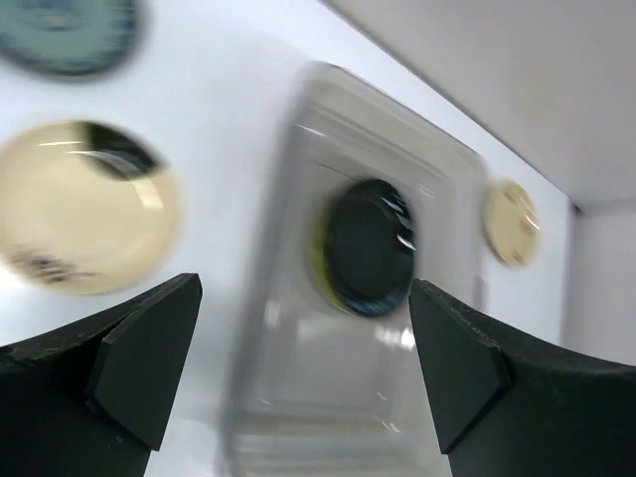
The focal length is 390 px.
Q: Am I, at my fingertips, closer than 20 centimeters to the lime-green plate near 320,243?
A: No.
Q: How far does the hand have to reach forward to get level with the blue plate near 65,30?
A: Around 28.0 centimeters.
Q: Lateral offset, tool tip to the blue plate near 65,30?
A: Left by 22.1 centimeters.
